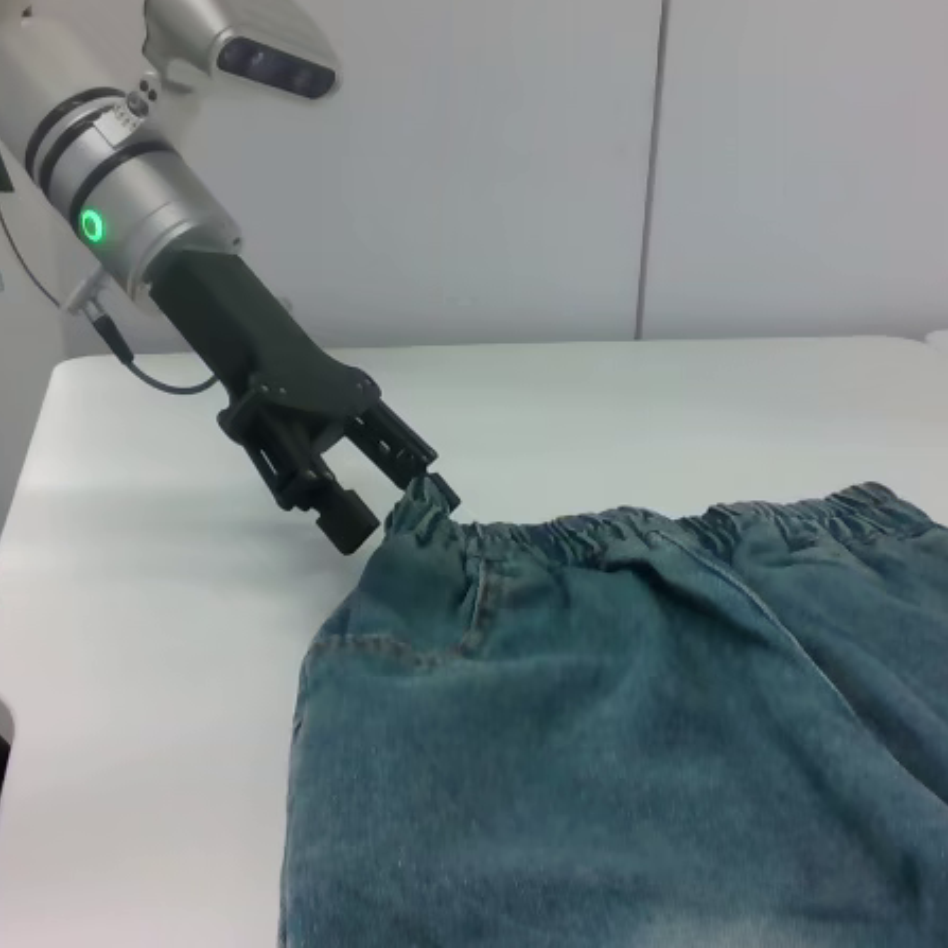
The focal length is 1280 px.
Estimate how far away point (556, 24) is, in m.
0.782
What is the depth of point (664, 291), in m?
0.871
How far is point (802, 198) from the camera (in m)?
0.849
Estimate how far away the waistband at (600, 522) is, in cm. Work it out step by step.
True span ~ 23.4 cm
Edge pixels: (389, 520), (932, 527)
Apparent span = sqrt((932 - 389)**2 + (527 - 520)**2) = 543 px
Depth = focal length * true span / apparent span = 1280 * 23.4 / 543 = 55.2 cm
